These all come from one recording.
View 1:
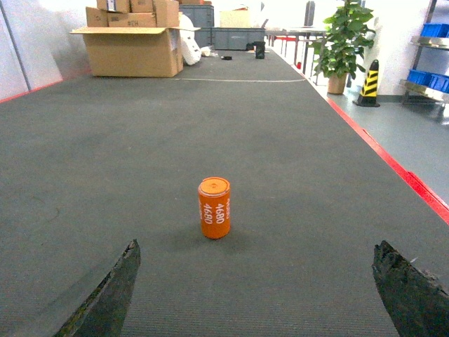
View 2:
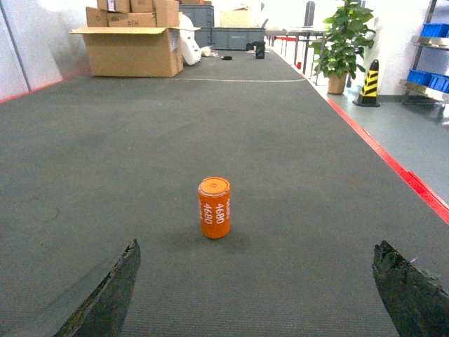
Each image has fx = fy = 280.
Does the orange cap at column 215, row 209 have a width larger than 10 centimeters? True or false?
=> false
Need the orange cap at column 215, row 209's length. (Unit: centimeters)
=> 9.0
